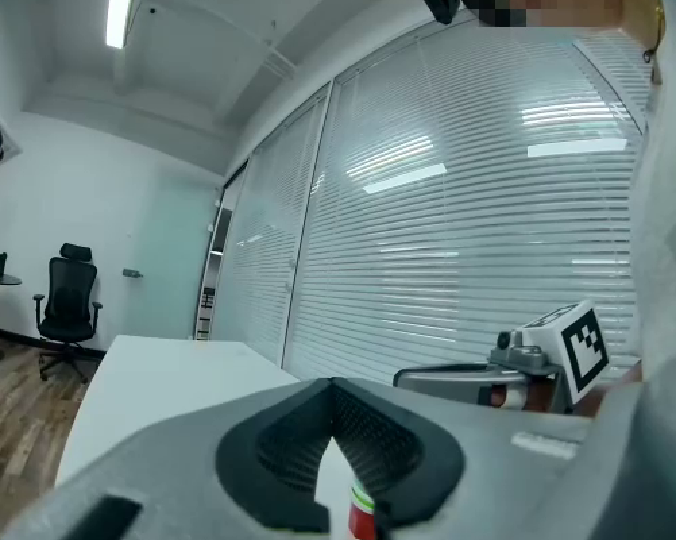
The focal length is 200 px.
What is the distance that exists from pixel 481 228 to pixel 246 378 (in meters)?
0.789

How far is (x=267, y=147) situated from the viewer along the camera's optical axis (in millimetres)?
1557

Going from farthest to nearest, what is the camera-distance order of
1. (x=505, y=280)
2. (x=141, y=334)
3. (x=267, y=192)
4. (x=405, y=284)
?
(x=141, y=334)
(x=267, y=192)
(x=405, y=284)
(x=505, y=280)

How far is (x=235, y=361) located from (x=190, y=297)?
2.113m

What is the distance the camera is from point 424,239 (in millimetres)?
532

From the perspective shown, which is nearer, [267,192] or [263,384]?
[263,384]

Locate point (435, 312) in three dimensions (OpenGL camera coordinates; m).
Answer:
(0.240, -0.103, -0.470)

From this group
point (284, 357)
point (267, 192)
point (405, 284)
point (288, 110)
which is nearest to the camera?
point (405, 284)

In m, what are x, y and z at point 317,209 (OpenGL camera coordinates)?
(-0.086, 0.261, -0.858)

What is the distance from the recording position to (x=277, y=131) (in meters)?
1.510

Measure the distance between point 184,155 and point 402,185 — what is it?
9.952 ft

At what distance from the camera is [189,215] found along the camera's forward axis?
221.7cm

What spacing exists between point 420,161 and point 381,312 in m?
0.486

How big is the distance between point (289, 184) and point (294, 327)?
78.8 cm

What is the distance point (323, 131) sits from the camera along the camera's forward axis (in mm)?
995

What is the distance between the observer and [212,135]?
2.426 m

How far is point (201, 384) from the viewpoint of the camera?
17.55 inches

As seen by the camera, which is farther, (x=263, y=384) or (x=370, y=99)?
(x=370, y=99)

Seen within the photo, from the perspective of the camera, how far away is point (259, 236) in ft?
3.870

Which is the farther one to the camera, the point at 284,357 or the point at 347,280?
the point at 284,357

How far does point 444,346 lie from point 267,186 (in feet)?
4.458

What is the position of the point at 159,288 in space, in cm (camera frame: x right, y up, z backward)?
(-212.4, -20.0, -193.0)

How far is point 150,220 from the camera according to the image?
1.861m
